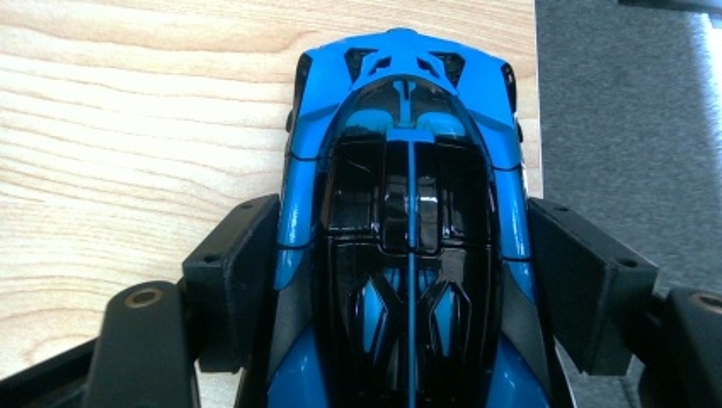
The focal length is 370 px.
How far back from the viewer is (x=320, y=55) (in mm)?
100

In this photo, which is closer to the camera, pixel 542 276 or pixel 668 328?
pixel 668 328

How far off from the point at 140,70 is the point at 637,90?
3.496 feet

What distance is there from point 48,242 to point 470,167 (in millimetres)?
130

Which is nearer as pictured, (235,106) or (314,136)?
(314,136)

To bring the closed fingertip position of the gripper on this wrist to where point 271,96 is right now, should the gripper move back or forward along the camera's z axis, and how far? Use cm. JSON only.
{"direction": "forward", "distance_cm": 2.5}

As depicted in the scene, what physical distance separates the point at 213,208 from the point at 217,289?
0.064m

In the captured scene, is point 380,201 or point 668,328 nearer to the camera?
point 668,328

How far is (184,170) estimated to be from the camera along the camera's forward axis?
0.126 metres

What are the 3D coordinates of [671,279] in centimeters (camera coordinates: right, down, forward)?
(60.6, 14.9, 71.5)

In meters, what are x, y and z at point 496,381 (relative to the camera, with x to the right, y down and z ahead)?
(0.026, 0.034, 0.071)

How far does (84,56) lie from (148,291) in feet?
0.418

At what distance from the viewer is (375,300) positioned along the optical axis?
7.4 cm

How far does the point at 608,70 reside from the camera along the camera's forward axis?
0.894 m

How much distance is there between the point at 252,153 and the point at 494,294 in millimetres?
91

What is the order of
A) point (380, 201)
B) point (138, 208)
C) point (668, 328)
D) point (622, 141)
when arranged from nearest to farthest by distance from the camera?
point (668, 328) → point (380, 201) → point (138, 208) → point (622, 141)

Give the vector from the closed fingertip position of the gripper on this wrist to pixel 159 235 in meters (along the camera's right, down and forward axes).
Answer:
(-0.073, 0.004, 0.005)

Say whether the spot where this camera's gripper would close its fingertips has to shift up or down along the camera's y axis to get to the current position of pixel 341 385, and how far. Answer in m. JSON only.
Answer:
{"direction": "down", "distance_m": 0.029}

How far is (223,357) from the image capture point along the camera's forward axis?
0.225 ft

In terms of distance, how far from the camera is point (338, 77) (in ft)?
0.316

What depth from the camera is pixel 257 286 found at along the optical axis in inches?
2.95

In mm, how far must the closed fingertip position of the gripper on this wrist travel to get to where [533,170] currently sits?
57

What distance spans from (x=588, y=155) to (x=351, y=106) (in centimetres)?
88.4

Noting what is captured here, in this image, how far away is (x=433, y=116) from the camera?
90mm

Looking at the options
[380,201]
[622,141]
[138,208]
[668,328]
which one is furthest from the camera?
[622,141]

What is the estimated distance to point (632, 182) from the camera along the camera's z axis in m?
0.788

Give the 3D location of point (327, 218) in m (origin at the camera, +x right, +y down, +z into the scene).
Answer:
(-0.007, 0.003, 0.080)
